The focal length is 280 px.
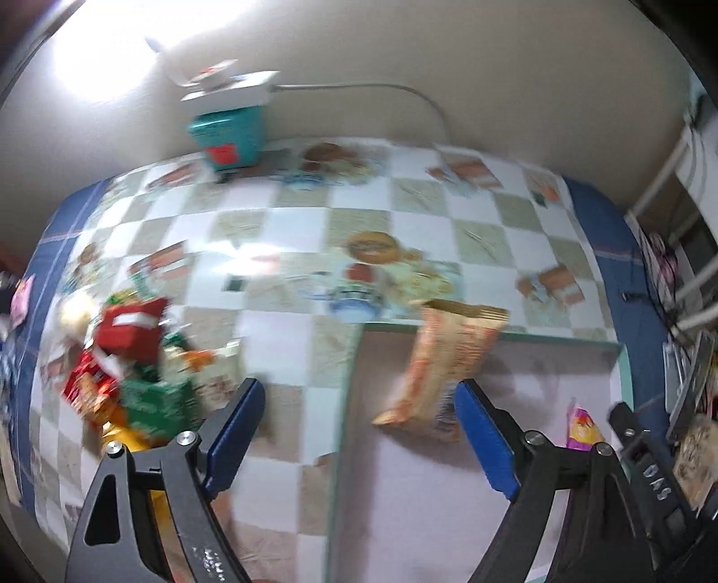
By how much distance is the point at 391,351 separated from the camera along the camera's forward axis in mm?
208

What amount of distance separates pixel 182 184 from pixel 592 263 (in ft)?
1.872

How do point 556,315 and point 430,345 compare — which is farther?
point 556,315

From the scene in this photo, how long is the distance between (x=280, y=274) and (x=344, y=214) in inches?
3.65

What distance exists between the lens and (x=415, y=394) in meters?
0.163

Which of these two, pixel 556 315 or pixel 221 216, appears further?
pixel 221 216

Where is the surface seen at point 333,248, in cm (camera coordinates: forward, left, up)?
(25.6, 2.3, 5.6)

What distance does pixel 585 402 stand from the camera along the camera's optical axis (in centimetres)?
19.1

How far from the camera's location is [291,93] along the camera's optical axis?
0.274m

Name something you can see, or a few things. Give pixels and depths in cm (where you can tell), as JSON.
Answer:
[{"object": "orange snack packet", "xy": [444, 368], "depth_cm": 15.7}, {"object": "pink snack packet", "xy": [584, 428]}, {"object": "teal box", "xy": [229, 135], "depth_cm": 25.8}]

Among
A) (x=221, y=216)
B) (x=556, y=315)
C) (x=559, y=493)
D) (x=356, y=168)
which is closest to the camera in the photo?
(x=559, y=493)

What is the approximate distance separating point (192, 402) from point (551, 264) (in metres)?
0.372

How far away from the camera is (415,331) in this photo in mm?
198

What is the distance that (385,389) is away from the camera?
201 mm

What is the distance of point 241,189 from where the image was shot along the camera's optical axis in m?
0.295

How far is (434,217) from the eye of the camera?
276 millimetres

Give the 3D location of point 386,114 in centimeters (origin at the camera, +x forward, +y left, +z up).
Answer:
(30.5, -3.8, 26.2)

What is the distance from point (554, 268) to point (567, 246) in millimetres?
55
